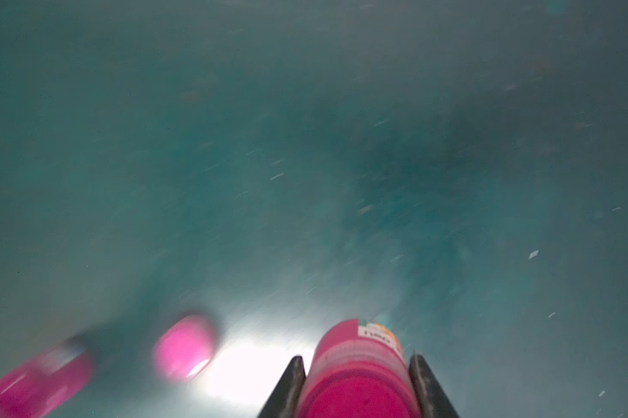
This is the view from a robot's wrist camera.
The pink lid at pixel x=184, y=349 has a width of 3 centimetres.
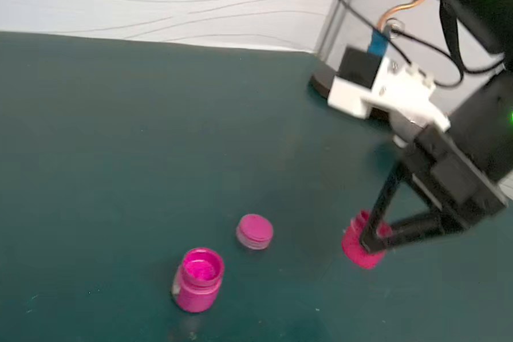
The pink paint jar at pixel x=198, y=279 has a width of 3 centimetres.
